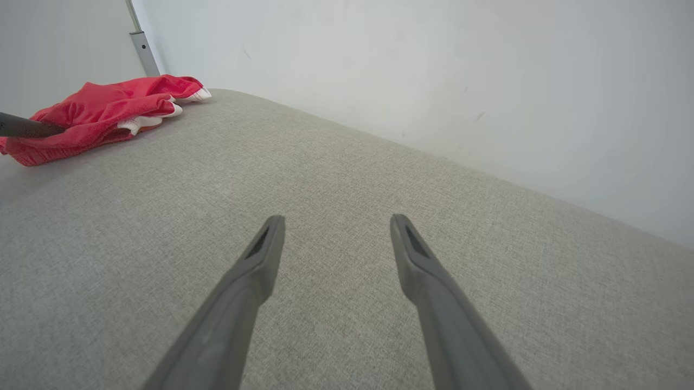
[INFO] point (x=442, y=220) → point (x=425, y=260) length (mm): 130
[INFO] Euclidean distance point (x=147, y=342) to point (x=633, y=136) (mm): 496
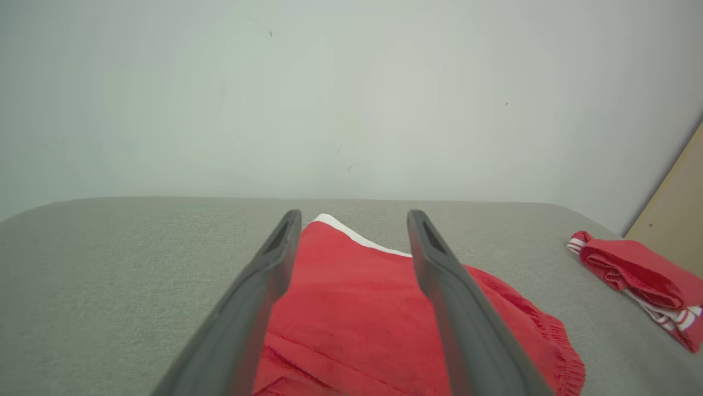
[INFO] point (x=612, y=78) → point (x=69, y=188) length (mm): 1315
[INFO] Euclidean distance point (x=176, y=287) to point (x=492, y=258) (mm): 362
